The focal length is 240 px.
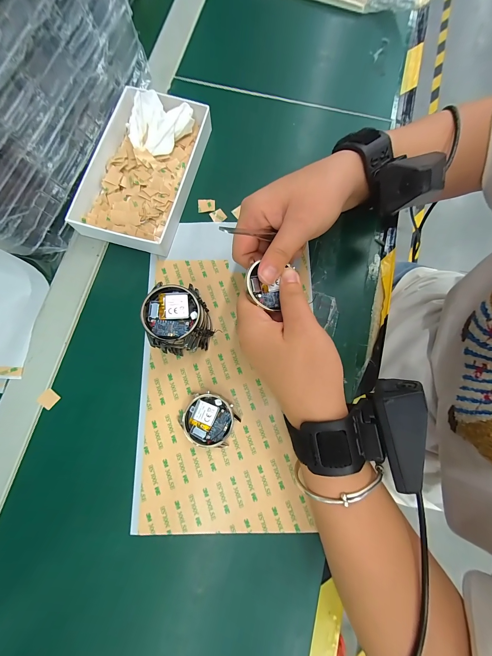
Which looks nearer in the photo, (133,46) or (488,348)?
(488,348)

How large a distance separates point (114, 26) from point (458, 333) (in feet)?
1.62

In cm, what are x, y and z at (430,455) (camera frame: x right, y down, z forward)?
(22.3, 15.4, 29.5)

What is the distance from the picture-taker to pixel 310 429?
158 mm

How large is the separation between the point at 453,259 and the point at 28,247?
137.1cm

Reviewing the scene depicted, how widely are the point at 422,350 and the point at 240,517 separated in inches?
11.14

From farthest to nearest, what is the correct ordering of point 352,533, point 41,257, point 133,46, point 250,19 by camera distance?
1. point 250,19
2. point 133,46
3. point 41,257
4. point 352,533

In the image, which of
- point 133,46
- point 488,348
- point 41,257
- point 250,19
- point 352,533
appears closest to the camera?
point 352,533

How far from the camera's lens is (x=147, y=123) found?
10.63 inches

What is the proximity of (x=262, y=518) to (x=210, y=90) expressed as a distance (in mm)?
483

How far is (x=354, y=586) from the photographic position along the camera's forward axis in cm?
16.0

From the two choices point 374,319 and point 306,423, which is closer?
point 306,423

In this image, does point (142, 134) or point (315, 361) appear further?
point (142, 134)

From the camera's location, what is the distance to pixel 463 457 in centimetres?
20.5

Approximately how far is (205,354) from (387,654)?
232 mm

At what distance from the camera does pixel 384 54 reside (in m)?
0.32

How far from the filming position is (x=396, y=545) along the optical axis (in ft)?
0.52

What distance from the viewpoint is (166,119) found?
261 mm

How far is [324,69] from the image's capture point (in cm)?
31.9

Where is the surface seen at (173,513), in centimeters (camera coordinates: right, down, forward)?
(-6.4, 16.2, 21.2)

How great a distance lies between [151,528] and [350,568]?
6.25 inches

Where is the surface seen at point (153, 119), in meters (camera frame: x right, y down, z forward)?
(-0.102, -0.229, 0.266)

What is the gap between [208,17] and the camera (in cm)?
37.1
